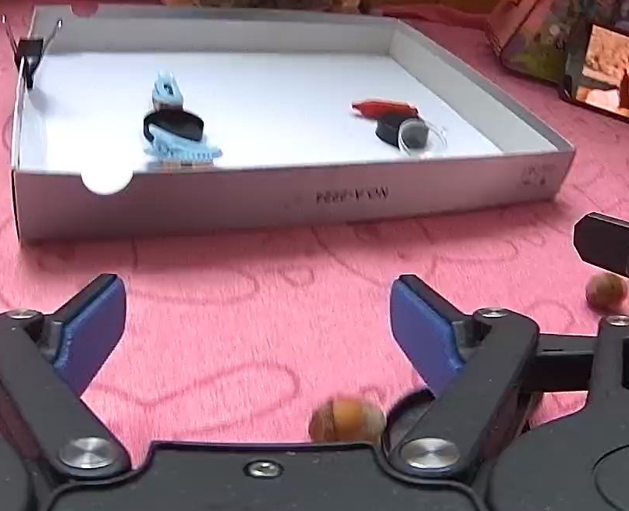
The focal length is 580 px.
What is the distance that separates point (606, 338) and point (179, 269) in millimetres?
176

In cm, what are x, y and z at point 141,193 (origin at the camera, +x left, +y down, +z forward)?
(6.9, -2.4, 22.4)

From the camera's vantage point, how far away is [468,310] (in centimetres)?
24.9

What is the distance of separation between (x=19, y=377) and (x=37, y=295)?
142mm

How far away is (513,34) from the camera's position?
0.498 meters

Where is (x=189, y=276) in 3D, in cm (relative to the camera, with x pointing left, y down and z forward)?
(5.0, 0.9, 23.1)

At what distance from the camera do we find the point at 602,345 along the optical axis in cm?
9.1

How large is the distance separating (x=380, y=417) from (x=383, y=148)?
0.208m

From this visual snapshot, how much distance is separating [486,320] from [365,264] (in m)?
0.156

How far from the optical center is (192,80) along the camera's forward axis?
0.372 m

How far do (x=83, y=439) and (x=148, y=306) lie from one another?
0.154m

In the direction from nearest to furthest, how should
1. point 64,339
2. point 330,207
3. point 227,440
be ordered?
point 64,339
point 227,440
point 330,207

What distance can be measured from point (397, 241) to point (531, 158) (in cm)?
9.6

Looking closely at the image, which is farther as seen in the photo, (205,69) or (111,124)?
(205,69)

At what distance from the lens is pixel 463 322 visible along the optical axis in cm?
10.8

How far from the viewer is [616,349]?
8.8 cm

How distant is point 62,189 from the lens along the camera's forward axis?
20.9cm

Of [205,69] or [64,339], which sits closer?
[64,339]

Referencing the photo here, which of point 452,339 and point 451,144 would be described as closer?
point 452,339

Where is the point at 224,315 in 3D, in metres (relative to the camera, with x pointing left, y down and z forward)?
(0.034, 0.023, 0.219)

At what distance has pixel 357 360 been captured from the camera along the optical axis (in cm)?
21.5

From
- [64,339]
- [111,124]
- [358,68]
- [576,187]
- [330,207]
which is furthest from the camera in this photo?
[358,68]

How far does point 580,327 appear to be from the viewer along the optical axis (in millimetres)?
253
